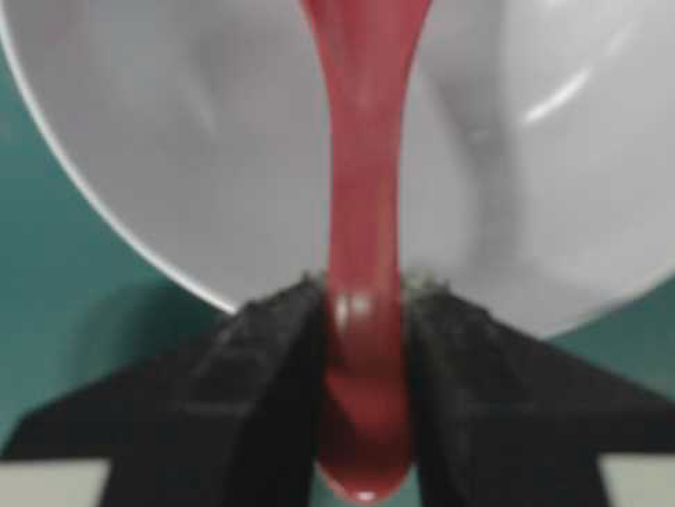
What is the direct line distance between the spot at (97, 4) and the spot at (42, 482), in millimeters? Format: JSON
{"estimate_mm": 130}
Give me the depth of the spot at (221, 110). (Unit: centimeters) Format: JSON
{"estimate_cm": 20.0}
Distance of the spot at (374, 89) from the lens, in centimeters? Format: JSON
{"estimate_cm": 16.2}
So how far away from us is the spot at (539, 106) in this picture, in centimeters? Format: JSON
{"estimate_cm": 20.0}
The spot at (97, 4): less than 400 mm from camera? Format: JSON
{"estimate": true}
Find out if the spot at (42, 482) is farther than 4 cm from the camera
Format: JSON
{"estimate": true}
